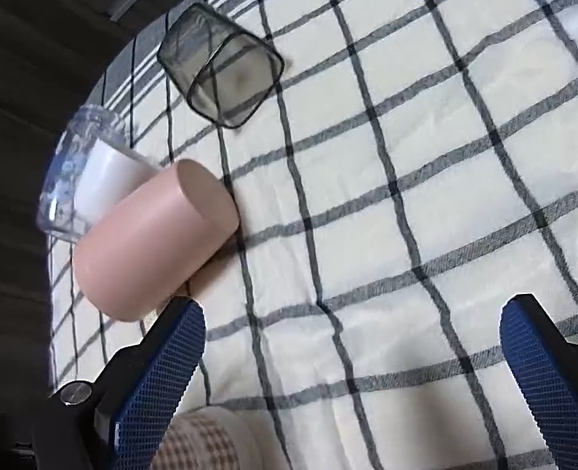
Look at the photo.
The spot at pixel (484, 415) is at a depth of 17.5 cm.
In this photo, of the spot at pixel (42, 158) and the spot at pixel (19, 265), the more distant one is the spot at pixel (42, 158).
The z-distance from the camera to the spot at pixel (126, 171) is 31.8 cm.
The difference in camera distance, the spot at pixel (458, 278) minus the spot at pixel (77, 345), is -20.2 cm.
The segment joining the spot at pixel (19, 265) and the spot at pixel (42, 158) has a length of 29.1 cm.
